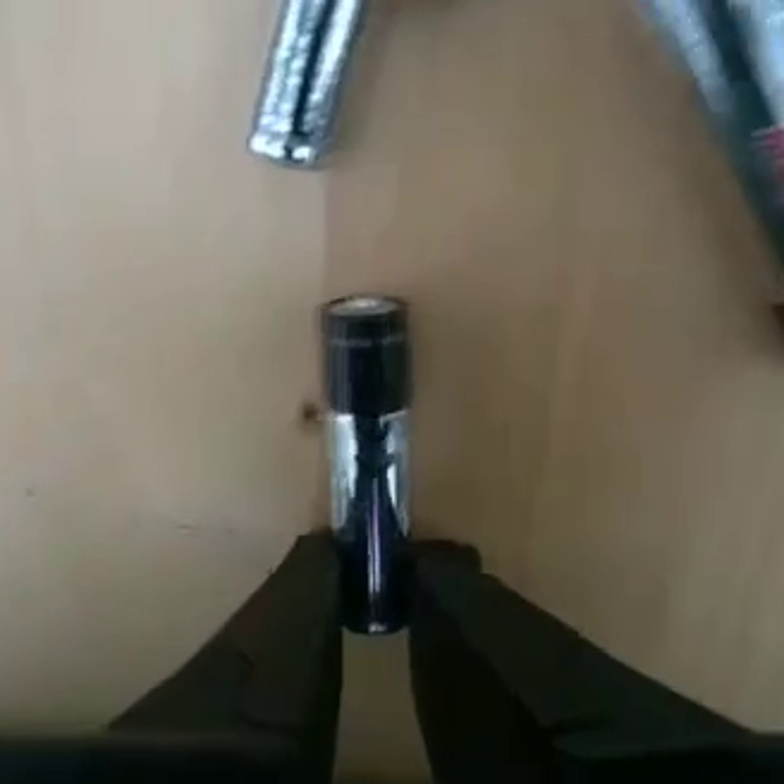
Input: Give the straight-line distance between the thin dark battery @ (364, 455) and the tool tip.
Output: roughly 0.029 m
